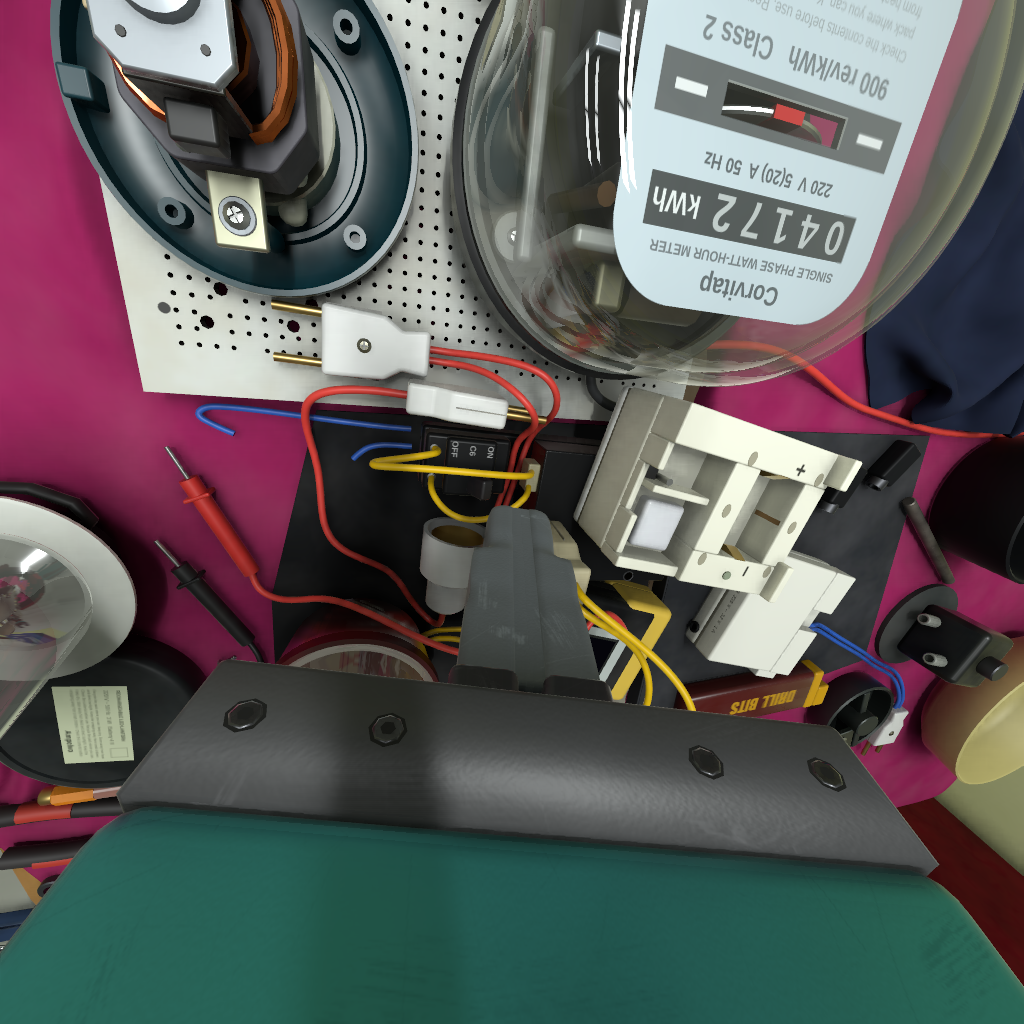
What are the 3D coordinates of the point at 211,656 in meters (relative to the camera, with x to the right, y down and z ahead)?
(-0.168, 0.081, 0.243)

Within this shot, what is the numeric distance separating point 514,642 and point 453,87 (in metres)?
0.197

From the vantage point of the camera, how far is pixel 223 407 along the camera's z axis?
194 mm

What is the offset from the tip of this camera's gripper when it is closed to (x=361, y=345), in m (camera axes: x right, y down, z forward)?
(-0.061, -0.077, 0.020)

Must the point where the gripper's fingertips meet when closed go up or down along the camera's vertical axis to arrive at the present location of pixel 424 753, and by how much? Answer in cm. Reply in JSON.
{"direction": "down", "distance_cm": 1.9}

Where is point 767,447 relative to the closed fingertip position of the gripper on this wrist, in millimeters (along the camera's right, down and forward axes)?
(97, -35, 12)

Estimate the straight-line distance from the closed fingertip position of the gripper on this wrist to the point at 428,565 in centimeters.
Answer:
8.2

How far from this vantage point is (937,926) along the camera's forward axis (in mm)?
46

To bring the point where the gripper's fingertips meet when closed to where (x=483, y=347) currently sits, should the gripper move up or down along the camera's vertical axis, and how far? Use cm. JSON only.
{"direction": "up", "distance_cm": 8.6}

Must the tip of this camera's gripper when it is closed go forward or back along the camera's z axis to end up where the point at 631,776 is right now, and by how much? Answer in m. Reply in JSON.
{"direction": "back", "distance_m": 0.097}

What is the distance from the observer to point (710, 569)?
7.20 inches

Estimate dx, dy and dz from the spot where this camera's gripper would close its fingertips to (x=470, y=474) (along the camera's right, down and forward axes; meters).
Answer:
(-0.018, -0.027, 0.031)

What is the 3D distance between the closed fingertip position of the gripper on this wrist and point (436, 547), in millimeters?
73

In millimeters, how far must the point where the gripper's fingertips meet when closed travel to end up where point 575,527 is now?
75

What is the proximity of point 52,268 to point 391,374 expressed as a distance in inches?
5.14

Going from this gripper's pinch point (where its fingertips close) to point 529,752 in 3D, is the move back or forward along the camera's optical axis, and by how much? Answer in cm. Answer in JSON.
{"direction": "back", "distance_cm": 9.7}

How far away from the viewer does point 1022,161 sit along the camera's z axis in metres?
0.219

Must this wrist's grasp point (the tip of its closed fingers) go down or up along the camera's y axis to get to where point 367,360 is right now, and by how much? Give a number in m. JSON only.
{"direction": "up", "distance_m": 0.072}

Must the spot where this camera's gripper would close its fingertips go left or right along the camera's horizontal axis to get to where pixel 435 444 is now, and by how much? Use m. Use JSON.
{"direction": "left", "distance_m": 0.036}

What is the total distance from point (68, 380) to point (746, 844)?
0.868 ft
